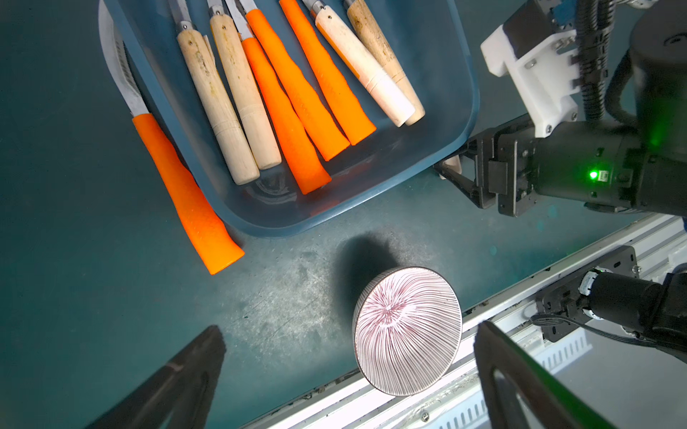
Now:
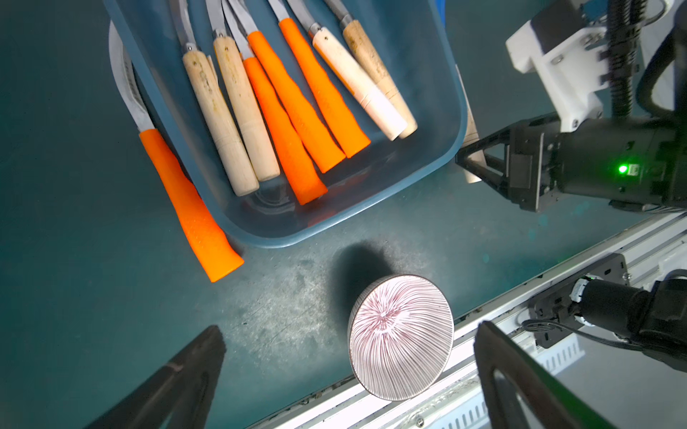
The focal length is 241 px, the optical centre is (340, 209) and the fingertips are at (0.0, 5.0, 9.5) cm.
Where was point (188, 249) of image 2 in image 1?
[186, 241]
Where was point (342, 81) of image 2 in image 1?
[346, 63]
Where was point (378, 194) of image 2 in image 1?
[384, 182]
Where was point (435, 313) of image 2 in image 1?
[442, 307]
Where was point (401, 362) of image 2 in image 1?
[407, 357]
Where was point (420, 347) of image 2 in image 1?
[426, 341]
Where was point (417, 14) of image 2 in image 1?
out of view
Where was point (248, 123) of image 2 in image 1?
[248, 107]
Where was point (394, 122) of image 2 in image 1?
[401, 107]
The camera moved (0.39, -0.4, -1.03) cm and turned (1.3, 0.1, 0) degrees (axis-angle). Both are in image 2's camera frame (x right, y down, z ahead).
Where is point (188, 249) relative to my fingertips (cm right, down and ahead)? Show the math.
Match in image 1: (186, 241)
Lens distortion: small
Corrected for the turn = (186, 241) rotated by (-1.3, -0.1, 0) degrees = (185, 247)
Shift in x = 185 − 188 = -3 px, too small to triangulate
Estimated depth ≈ 23.5 cm
Right of the camera ≈ -14.9 cm
Down from the camera ≈ 3.7 cm
From the fingertips = (right, down, depth) − fingertips = (-14.9, 3.7, 23.5) − (0.0, 5.0, 9.5) = (-14.9, -1.3, 14.0) cm
Between the fingers? no
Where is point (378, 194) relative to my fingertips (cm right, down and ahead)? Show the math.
Match in image 1: (384, 182)
Lens distortion: small
Corrected for the turn = (384, 182) rotated by (-1.3, -0.1, 0) degrees = (383, 188)
Shift in y = 188 − 194 = -6 px, too small to triangulate
Estimated depth ≈ 21.0 cm
Right of the camera = (x − centre x) × depth / focal length = (378 − 340) × 21.0 / 241 = 3.3 cm
Down from the camera = (y − centre y) × depth / focal length = (194 − 209) × 21.0 / 241 = -1.3 cm
From the fingertips = (right, down, depth) − fingertips = (3.3, -1.3, 21.0) − (0.0, 5.0, 9.5) = (3.3, -6.3, 11.5) cm
Between the fingers? no
